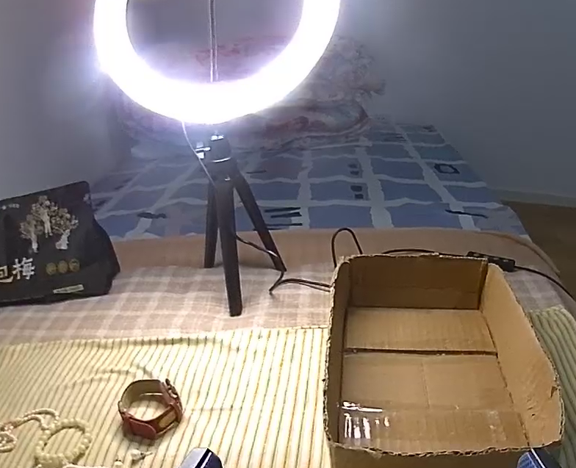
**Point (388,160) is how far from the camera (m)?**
1.144 meters

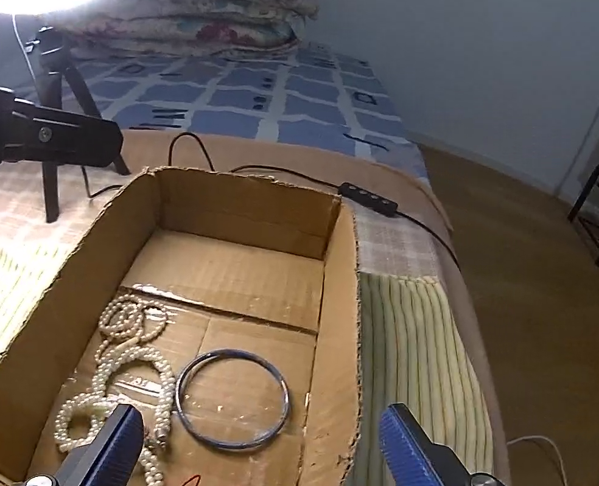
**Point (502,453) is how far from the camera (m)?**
0.230 meters

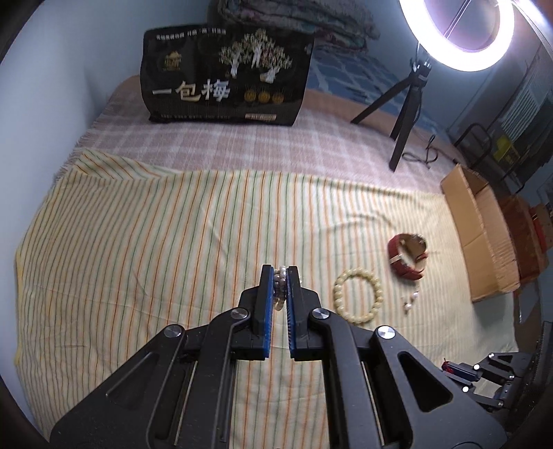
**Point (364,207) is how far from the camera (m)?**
0.260 meters

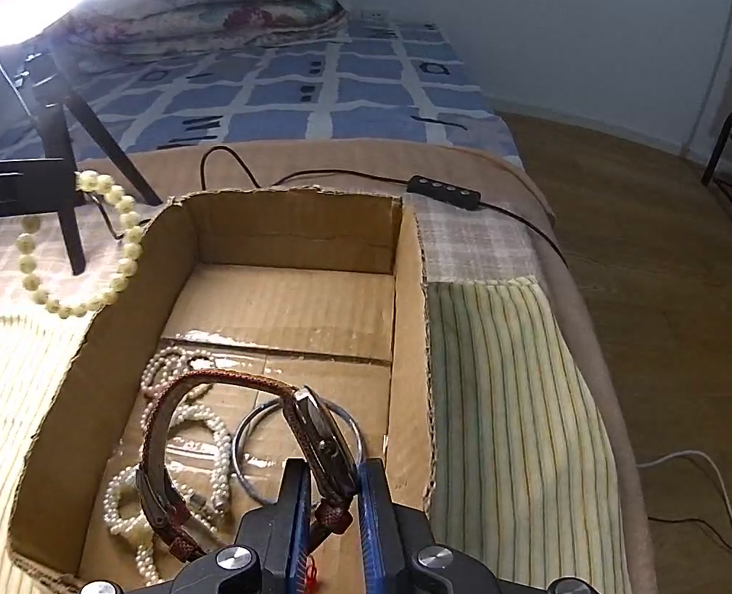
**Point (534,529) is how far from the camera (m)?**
0.200 meters

